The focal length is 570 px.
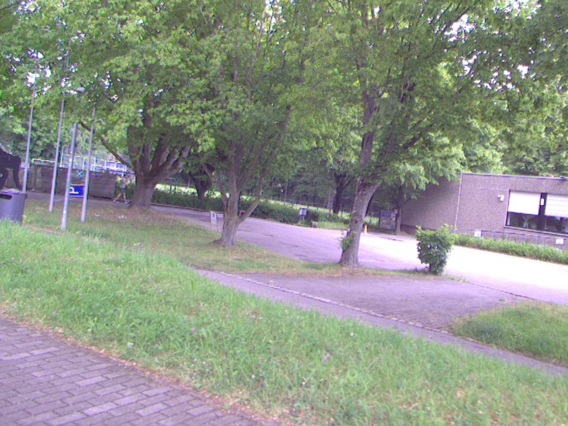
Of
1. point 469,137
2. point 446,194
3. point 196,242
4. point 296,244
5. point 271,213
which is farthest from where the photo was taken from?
point 271,213

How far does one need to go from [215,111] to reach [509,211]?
21655 mm

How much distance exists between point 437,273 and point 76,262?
12.2m

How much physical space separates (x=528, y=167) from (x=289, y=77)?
4879cm

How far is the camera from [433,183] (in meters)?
35.5

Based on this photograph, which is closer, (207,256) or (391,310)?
(391,310)

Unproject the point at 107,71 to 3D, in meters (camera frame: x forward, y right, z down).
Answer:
(15.48, -4.52, -3.55)

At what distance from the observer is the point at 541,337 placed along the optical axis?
372 inches

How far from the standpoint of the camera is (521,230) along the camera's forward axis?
104ft

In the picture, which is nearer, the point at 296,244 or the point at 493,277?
the point at 493,277

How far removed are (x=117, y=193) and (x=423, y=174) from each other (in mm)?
19973

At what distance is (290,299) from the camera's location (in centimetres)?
1090

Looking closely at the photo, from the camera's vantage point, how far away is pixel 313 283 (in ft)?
43.4

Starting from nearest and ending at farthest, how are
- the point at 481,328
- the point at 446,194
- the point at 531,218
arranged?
the point at 481,328, the point at 531,218, the point at 446,194

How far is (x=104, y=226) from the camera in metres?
20.4

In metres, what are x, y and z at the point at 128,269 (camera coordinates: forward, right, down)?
(6.72, -1.73, 0.61)

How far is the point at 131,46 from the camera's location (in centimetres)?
1551

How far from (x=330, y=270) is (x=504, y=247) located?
18.4 m

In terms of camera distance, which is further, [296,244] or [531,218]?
[531,218]

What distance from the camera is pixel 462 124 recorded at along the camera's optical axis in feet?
40.1

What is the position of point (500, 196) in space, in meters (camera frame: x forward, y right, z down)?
(33.21, 13.20, -0.93)

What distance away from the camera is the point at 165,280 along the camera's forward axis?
6.80 m

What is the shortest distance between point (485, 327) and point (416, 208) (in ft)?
100
